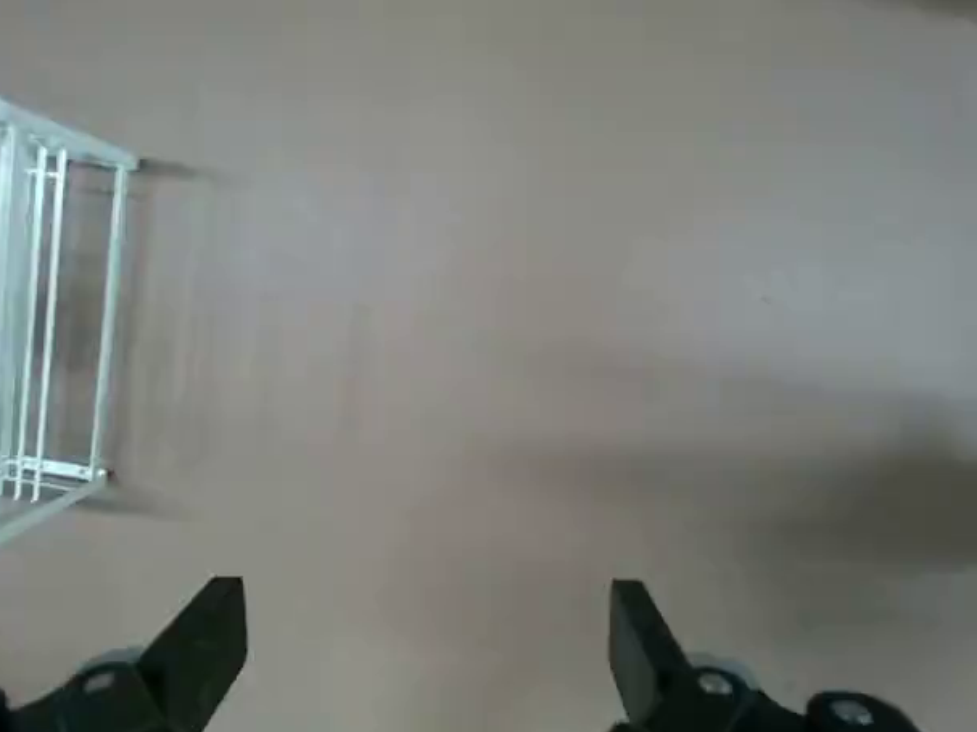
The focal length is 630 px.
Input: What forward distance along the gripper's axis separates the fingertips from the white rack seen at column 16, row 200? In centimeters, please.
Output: ~28.3 centimetres
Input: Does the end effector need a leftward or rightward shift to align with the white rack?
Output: left
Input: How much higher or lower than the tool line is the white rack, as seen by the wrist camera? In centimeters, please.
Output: 14.3 centimetres up
